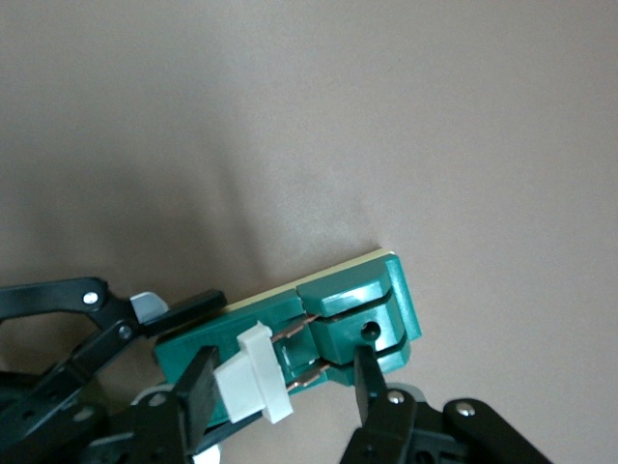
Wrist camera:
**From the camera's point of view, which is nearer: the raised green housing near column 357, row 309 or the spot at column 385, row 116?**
raised green housing near column 357, row 309

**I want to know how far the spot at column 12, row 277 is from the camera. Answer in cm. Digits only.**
18

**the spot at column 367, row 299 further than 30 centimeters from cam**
Nope

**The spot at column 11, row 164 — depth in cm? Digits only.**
18

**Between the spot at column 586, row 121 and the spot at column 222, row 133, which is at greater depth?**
spot at column 586, row 121

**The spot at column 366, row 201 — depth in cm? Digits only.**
20

